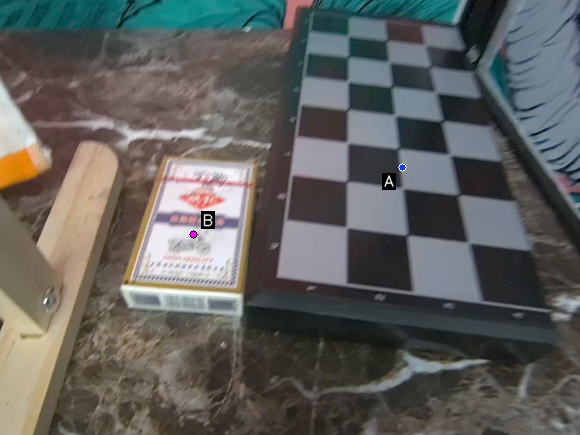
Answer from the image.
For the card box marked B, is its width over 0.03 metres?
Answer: Yes
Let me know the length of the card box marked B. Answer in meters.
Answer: It comes to about 0.087 metres.
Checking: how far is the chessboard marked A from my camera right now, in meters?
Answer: That's 0.222 metres.
